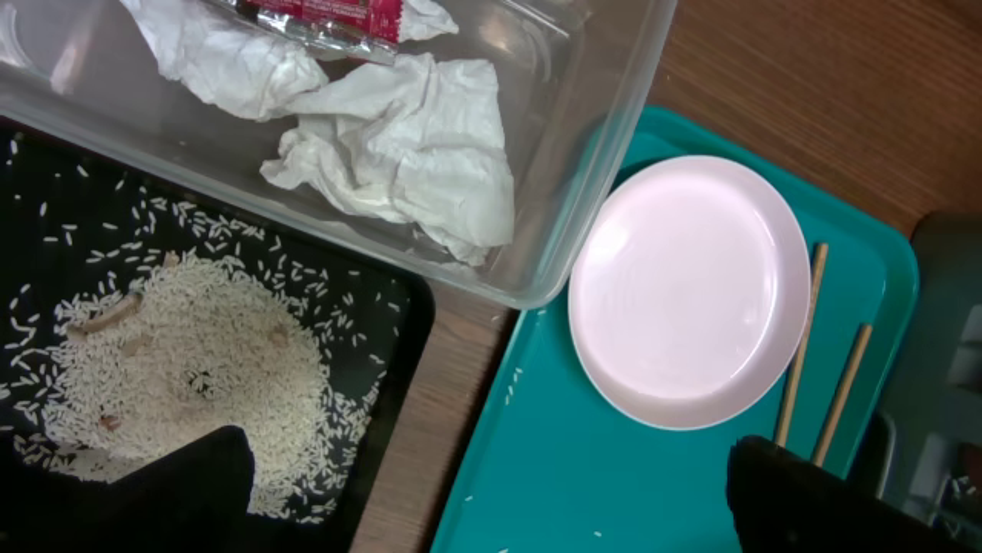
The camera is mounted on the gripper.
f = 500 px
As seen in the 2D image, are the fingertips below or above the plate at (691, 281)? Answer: Below.
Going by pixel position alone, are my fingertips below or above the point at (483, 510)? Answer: Above.
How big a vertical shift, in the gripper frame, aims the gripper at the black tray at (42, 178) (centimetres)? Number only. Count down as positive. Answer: -0.5
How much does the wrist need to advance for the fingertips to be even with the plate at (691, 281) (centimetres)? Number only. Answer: 24.7
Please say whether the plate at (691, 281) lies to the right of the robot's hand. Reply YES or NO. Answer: YES.
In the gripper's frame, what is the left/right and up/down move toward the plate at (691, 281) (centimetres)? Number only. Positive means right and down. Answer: (14.2, 8.6)
